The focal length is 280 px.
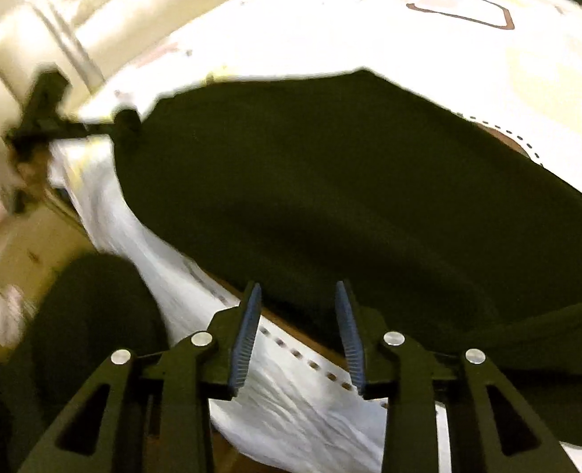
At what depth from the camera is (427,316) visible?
0.126 metres

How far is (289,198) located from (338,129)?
0.249ft

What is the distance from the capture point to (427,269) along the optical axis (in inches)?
5.24

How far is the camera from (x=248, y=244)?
6.94 inches

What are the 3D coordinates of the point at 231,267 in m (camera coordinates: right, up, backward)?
(-0.038, -0.020, -0.175)

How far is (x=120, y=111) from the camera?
0.911 feet

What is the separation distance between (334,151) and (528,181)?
0.487 feet

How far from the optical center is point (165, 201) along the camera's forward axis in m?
0.216

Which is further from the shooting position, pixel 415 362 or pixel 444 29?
pixel 444 29

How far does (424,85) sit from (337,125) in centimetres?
10.9

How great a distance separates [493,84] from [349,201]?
21.6 centimetres

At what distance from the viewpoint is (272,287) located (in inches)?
6.25

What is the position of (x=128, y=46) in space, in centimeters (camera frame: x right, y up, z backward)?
(-57.6, 63.9, -65.5)

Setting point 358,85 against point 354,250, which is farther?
point 358,85

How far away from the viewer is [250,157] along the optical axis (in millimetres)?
211

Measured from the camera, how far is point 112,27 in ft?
1.885

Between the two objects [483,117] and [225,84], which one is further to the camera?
[225,84]

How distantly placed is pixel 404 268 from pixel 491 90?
213 mm

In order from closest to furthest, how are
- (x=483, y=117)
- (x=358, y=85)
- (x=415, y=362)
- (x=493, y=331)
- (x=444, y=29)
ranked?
1. (x=415, y=362)
2. (x=493, y=331)
3. (x=483, y=117)
4. (x=358, y=85)
5. (x=444, y=29)

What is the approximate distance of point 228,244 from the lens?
181 millimetres

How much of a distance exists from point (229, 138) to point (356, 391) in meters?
0.219

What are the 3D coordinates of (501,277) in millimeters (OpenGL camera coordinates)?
(116, -25, -119)

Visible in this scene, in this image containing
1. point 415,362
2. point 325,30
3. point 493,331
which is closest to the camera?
point 415,362
